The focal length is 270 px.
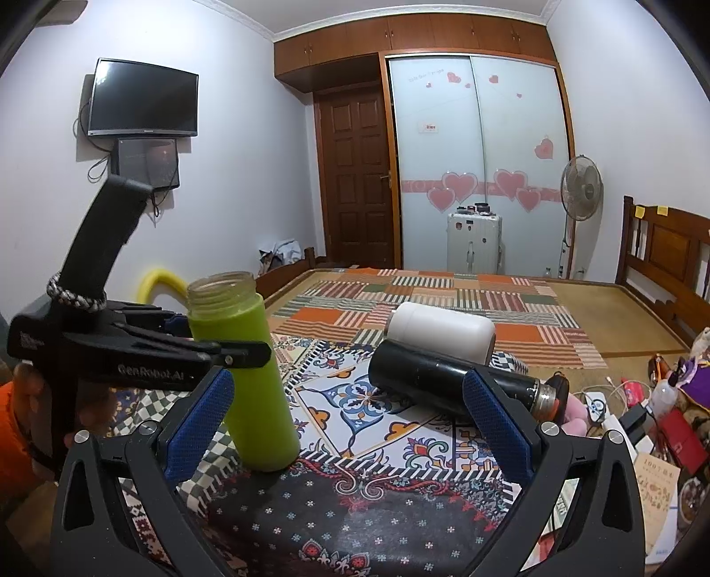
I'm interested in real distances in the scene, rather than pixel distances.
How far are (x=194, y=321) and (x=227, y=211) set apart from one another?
5.878 ft

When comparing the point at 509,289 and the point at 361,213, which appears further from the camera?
the point at 361,213

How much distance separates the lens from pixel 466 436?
0.237m

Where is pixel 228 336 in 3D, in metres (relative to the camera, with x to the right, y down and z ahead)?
(-0.080, 0.028, 0.170)

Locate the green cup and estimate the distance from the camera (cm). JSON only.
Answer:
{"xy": [251, 377], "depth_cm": 18.5}

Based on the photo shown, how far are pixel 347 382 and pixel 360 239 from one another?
8.920ft

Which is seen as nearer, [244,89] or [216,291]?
[216,291]

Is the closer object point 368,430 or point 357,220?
point 368,430

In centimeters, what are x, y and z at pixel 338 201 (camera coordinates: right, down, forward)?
(-10.1, -101.9, 289.6)

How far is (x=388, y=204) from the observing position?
2.715 metres

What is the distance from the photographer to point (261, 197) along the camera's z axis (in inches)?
81.39

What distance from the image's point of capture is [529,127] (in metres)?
1.489

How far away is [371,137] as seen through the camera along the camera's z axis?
249.5 centimetres

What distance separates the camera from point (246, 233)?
1939 mm

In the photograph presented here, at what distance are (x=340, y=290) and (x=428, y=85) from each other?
1.835m

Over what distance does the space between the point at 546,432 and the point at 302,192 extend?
2930 mm

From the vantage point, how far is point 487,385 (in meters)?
0.094

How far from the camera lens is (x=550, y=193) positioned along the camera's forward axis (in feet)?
5.325
